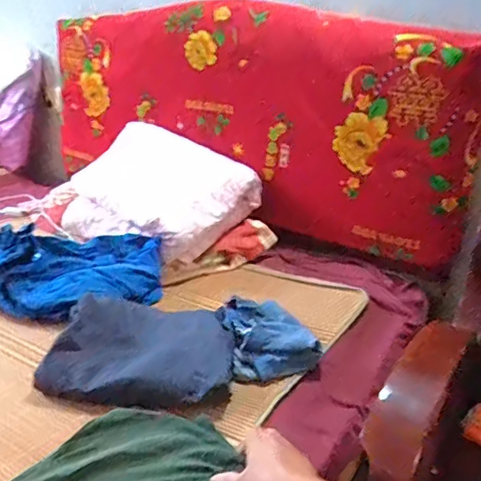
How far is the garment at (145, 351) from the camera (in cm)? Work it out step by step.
Edge pixels: (47, 352), (231, 378)
True span: about 31.8 cm
Apparent span = sqrt((231 - 47)^2 + (378 - 352)^2) = 186 px
Focal length: about 490 px
Depth = focal length * true span / apparent span = 490 * 31.8 / 186 = 83.8 cm
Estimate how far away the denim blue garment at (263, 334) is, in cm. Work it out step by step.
Edge pixels: (217, 310), (322, 353)
True span: about 20.7 cm
Apparent span = sqrt((322 - 217)^2 + (353 - 310)^2) = 113 px
Depth = focal length * true span / apparent span = 490 * 20.7 / 113 = 89.8 cm
